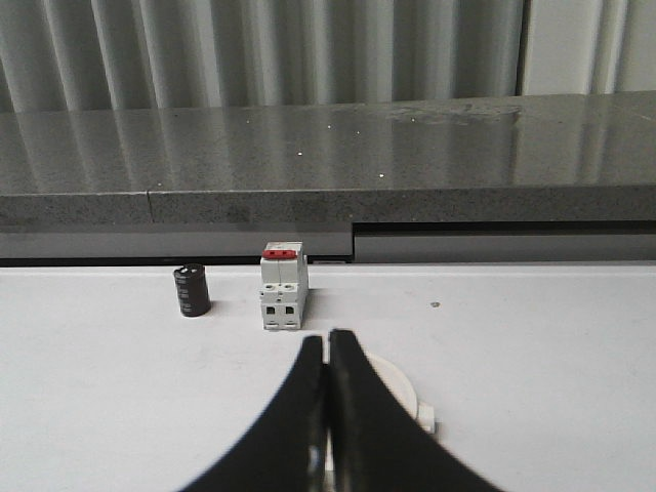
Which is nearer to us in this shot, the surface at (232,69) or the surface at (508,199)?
The surface at (508,199)
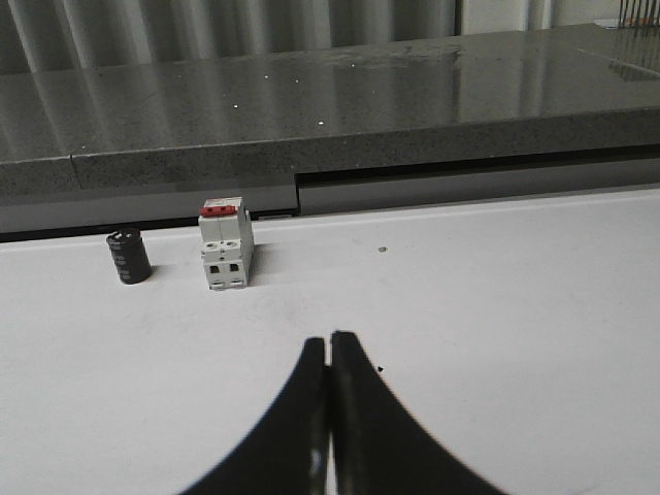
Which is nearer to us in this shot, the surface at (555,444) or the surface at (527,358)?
The surface at (555,444)
